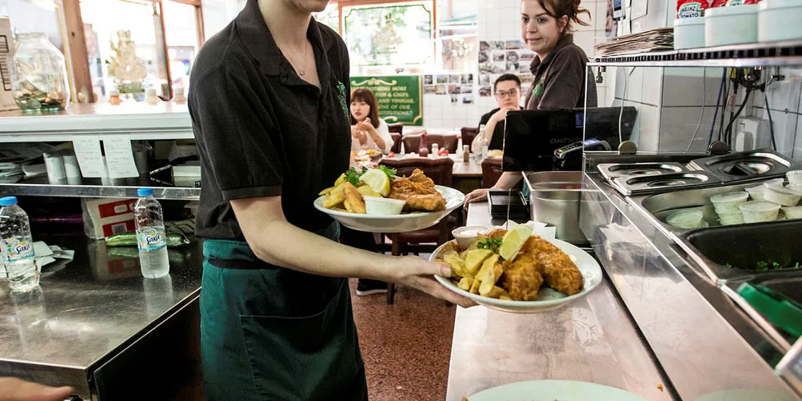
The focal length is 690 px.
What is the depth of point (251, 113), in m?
1.19
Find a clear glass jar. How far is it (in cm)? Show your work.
Location: (38, 74)
Edge pixels: (28, 33), (47, 109)
Apparent size = √((47 - 28)² + (109 - 33)²) = 78 px
Actual size ≈ 23.3 cm
Depth = focal length × actual size / apparent size = 690 × 23.3 / 78 = 206.1 cm
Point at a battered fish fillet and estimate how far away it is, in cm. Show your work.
Location: (553, 265)
Edge pixels: (526, 240), (579, 290)
Apparent size = √((579 - 526)² + (290 - 240)²) = 73 px
Actual size ≈ 11.8 cm
Depth = focal length × actual size / apparent size = 690 × 11.8 / 73 = 111.5 cm
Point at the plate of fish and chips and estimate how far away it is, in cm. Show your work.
Location: (518, 270)
Edge pixels: (430, 259), (601, 277)
Apparent size = √((601 - 430)² + (277 - 259)²) = 172 px
Actual size ≈ 27.6 cm
Depth = focal length × actual size / apparent size = 690 × 27.6 / 172 = 110.7 cm
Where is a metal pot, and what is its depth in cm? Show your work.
Location: (557, 202)
Edge pixels: (542, 172), (578, 244)
Apparent size = √((578 - 542)² + (244 - 172)²) = 80 px
Actual size ≈ 20.3 cm
Depth = focal length × actual size / apparent size = 690 × 20.3 / 80 = 175.1 cm
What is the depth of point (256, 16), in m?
1.27
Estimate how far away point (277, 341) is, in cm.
136.6
